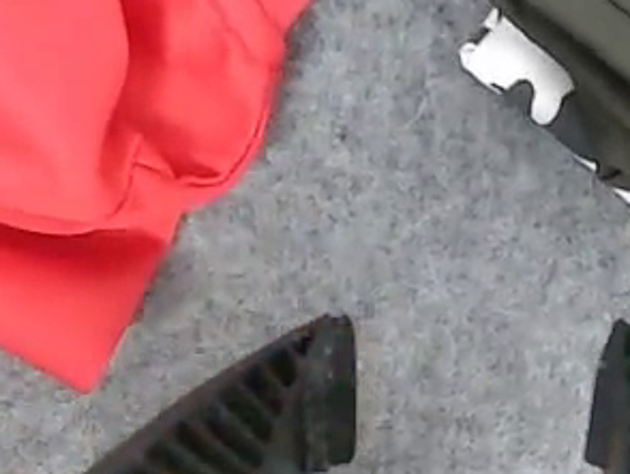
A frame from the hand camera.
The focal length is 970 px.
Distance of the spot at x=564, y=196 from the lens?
240 millimeters
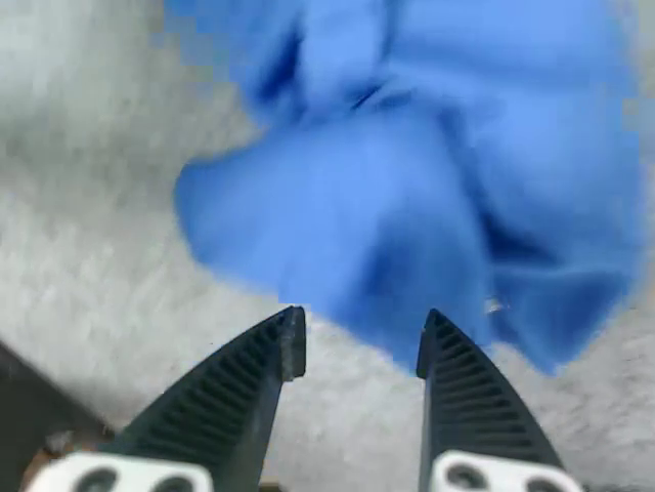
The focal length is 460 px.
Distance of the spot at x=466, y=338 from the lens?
114 millimeters
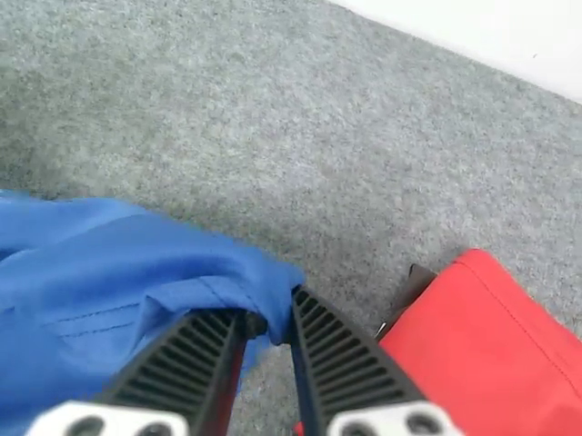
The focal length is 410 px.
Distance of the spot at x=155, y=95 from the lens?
298 millimeters
